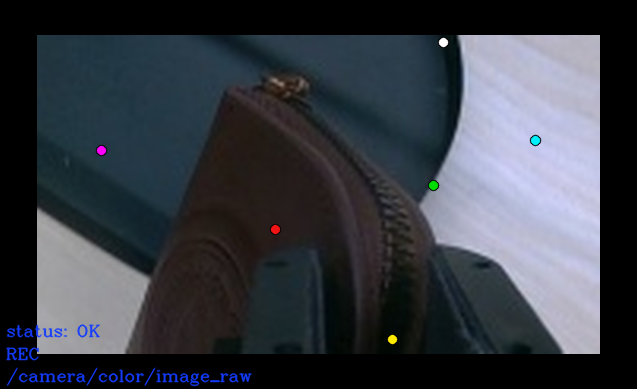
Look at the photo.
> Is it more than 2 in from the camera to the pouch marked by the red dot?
yes
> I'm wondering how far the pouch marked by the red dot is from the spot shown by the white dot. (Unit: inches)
6.9
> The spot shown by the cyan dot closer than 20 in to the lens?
yes
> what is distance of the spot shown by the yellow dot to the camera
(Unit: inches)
3.8
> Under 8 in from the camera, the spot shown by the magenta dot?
no
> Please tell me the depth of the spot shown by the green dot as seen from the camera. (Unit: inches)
10.5
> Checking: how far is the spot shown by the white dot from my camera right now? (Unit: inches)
10.5
